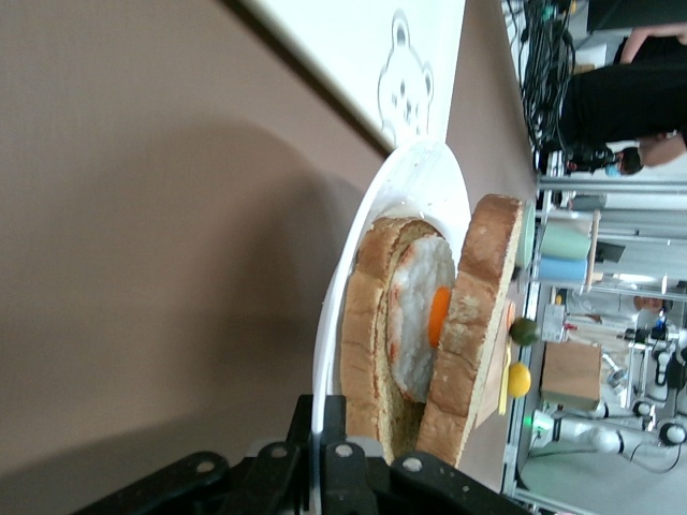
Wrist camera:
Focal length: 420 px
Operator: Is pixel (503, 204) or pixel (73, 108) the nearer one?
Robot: Pixel (73, 108) is nearer.
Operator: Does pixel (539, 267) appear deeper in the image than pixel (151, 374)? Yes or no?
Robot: Yes.
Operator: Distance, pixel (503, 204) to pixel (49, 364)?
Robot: Approximately 18.3 cm.
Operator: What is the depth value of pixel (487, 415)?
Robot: Pixel (487, 415) sits about 80.1 cm away.
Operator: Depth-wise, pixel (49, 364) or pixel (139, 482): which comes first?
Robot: It's pixel (139, 482).
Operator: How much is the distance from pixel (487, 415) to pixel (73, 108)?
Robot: It's about 83.7 cm.
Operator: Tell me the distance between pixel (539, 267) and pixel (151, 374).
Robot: Roughly 105.8 cm in a straight line.
